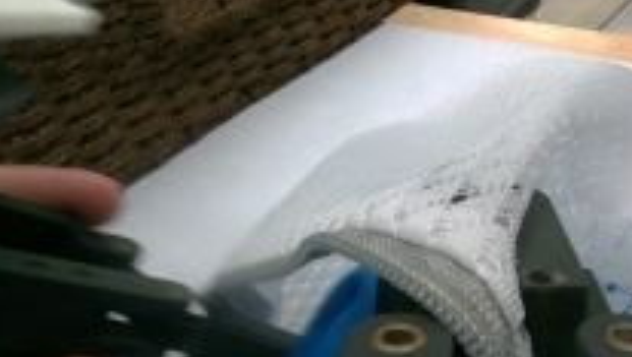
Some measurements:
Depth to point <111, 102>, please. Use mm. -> Its depth is about 348mm.
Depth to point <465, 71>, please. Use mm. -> Its depth is about 415mm.
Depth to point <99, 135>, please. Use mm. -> Its depth is about 348mm.
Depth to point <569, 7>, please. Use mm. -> Its depth is about 1977mm.
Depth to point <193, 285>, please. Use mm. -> Its depth is about 292mm.
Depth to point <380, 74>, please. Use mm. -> Its depth is about 430mm.
